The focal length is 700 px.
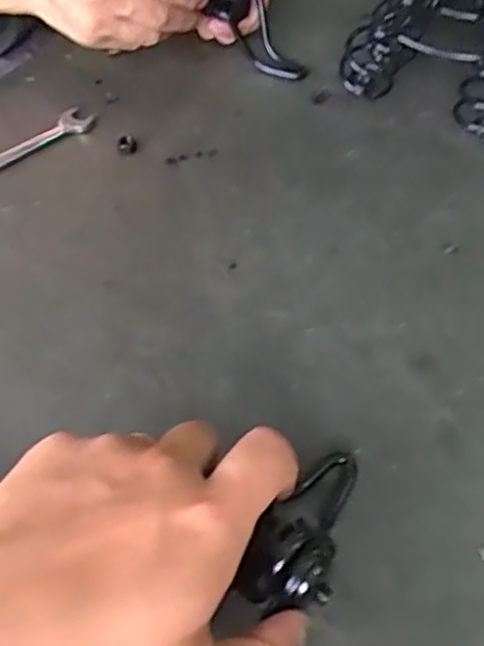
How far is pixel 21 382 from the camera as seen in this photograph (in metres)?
0.379

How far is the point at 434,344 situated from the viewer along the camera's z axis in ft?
1.381

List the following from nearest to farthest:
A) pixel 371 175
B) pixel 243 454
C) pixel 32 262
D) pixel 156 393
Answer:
1. pixel 243 454
2. pixel 156 393
3. pixel 32 262
4. pixel 371 175

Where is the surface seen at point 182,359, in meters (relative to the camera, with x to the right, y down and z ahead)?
(-0.034, 0.021, 0.400)

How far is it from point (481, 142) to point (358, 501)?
1.015 feet

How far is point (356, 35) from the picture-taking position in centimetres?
53.4

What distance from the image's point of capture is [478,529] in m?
0.356

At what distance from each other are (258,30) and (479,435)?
373 millimetres

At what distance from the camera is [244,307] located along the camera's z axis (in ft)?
1.405

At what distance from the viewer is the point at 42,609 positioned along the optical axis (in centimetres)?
21.6

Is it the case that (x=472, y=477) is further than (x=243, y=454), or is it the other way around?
(x=472, y=477)

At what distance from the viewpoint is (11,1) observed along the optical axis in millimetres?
502

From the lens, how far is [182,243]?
17.96 inches

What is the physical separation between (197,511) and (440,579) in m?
0.152

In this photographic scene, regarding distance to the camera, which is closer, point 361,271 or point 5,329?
point 5,329

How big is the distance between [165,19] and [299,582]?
1.338 ft

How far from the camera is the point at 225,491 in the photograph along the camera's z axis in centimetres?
25.6

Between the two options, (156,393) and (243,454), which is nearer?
(243,454)

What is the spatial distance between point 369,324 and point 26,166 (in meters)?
0.268

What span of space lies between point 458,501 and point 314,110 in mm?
319

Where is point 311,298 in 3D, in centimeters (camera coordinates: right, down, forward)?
(4.2, -1.6, 43.4)

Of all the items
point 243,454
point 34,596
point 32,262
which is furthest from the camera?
point 32,262

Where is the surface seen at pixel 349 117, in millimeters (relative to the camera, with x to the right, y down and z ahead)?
(83, -160, 543)
